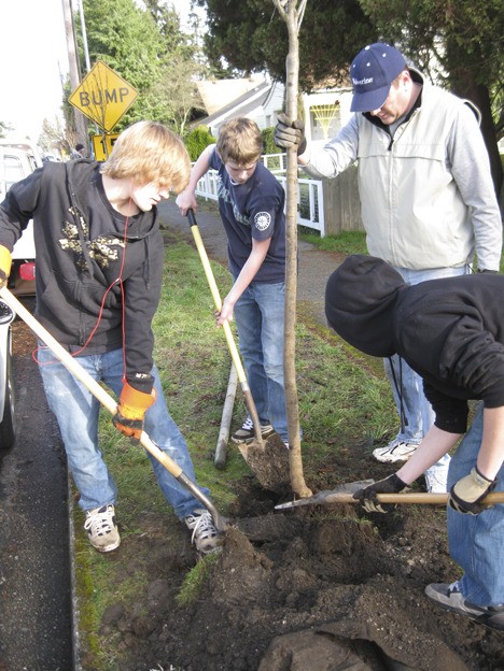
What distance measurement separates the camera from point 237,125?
123 inches

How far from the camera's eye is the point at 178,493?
304cm

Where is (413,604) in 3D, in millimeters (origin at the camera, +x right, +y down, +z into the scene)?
(602, 1008, 2326)

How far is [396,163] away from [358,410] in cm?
187

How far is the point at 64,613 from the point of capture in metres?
2.94

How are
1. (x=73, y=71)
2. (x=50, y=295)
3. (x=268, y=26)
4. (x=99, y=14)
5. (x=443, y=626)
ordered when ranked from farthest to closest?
(x=99, y=14)
(x=73, y=71)
(x=268, y=26)
(x=50, y=295)
(x=443, y=626)

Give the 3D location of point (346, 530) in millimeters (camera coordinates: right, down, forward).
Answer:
(429, 890, 2836)

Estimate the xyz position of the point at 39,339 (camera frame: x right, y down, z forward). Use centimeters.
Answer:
(-95, 2, 279)

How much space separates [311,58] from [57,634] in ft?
34.5

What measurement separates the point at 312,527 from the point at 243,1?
1167 cm

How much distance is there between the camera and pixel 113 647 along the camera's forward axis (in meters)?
2.46

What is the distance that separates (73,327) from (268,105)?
39638 millimetres

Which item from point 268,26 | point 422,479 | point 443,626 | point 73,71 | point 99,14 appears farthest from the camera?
point 99,14

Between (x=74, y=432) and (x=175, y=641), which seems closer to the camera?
(x=175, y=641)

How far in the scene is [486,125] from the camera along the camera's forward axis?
9.80m

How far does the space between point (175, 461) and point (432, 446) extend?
4.08 feet

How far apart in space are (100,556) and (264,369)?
4.70 feet

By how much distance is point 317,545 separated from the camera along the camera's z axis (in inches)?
108

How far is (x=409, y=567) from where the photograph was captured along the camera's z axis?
2670 mm

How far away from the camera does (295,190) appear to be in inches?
106

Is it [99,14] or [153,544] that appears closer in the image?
[153,544]

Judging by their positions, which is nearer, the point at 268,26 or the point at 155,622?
the point at 155,622

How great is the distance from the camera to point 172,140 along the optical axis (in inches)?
99.8
